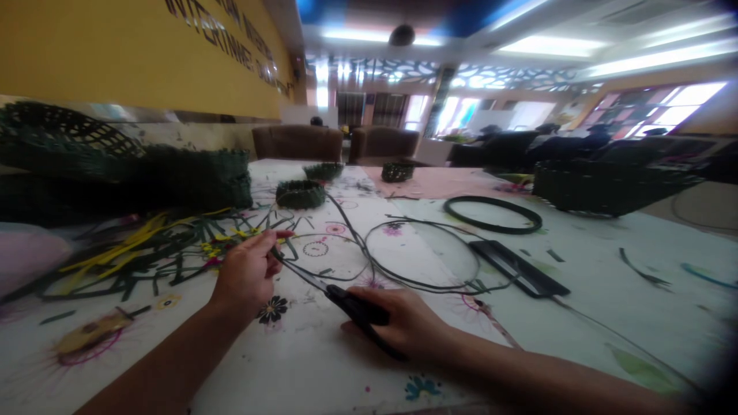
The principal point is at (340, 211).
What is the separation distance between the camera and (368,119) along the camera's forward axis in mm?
4687

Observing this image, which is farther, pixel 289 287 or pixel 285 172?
pixel 285 172

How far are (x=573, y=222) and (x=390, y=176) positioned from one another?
66.1 cm

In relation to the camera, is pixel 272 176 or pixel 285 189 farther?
pixel 272 176

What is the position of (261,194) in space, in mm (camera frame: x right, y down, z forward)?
(-313, -90, 709)

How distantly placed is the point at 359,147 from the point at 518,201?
4.191 ft

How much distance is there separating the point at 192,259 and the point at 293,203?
0.999 ft

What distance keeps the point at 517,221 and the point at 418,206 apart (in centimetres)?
30.0

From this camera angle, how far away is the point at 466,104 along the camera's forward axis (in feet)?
17.672

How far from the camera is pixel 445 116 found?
5.715m

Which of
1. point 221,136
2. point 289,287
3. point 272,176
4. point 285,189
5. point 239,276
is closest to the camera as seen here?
point 239,276

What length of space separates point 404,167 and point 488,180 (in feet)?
1.690

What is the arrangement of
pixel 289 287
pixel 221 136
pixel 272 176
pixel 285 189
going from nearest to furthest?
pixel 289 287
pixel 285 189
pixel 272 176
pixel 221 136

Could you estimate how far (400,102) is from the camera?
5087 millimetres

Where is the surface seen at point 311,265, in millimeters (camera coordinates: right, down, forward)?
(-61, 146, 367)

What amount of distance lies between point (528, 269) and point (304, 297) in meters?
0.462

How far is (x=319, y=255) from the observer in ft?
1.288

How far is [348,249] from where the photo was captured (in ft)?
1.333

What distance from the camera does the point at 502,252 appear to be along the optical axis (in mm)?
421

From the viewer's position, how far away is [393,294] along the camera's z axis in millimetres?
211

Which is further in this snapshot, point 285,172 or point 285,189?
point 285,172

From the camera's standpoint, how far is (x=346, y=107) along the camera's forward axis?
4.684m

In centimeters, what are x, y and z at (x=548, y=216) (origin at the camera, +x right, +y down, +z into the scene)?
(71.6, 2.4, 61.6)
